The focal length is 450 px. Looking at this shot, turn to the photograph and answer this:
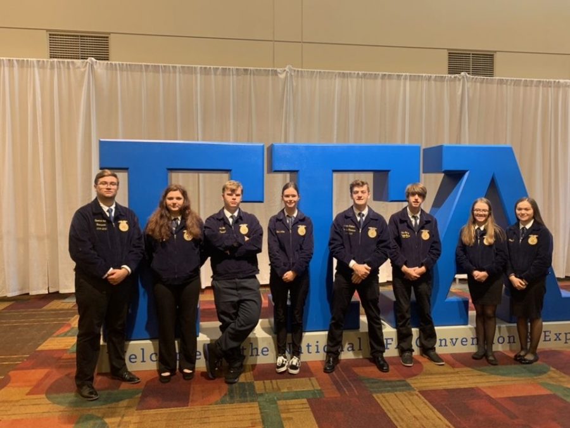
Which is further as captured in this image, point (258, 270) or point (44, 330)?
point (44, 330)

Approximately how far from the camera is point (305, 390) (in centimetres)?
309

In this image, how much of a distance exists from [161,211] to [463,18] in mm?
5371

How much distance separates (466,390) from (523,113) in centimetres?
479

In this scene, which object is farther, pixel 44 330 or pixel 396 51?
pixel 396 51

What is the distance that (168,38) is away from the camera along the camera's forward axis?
5816mm

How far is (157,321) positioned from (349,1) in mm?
4855

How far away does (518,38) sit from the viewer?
21.4 ft

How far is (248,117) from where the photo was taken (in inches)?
233

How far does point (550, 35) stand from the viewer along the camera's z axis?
6.58 metres

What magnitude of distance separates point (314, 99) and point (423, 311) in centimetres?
339

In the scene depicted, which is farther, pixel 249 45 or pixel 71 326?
pixel 249 45

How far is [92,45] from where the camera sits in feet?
18.8

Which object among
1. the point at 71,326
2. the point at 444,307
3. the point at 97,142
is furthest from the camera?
the point at 97,142

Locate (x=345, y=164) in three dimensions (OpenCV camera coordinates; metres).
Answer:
(0.50, -0.41, 3.78)

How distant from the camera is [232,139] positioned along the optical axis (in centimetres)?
588

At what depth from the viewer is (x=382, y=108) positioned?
6.17 m

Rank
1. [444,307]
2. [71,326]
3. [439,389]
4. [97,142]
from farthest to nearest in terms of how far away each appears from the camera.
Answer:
[97,142], [71,326], [444,307], [439,389]

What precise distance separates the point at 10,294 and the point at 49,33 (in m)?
3.27

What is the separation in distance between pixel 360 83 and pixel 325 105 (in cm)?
58

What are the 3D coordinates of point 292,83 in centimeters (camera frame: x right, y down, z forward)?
(10, -170, 592)

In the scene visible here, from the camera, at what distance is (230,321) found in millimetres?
3221

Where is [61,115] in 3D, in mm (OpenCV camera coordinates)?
(-2754, -1208, 5574)
